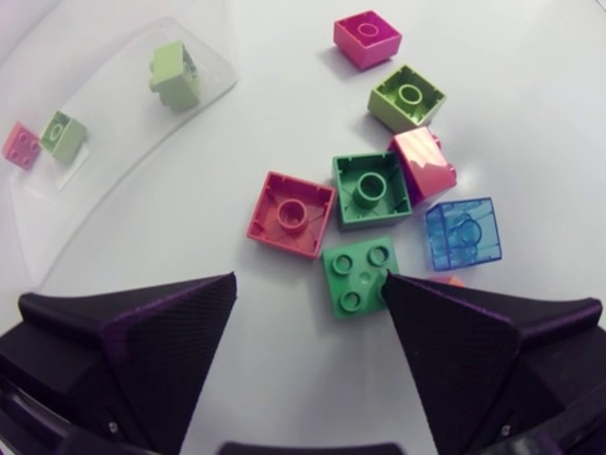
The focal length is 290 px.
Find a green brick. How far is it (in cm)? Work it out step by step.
Position in the image: (360, 271)
Endpoints: (355, 243), (369, 313)
Size in pixels = √((369 - 355)² + (313 - 243)²) = 71 px
True size ≈ 3.1 cm
Distance from the camera = focal length × true size / size in pixels = 290 × 3.1 / 71 = 12.7 cm
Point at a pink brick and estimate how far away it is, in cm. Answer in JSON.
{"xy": [293, 214], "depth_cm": 13.1}
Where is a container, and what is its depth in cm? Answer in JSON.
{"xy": [109, 115], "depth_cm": 16.8}
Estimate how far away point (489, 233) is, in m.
0.12
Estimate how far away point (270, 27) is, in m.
0.18
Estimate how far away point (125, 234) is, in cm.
14.5
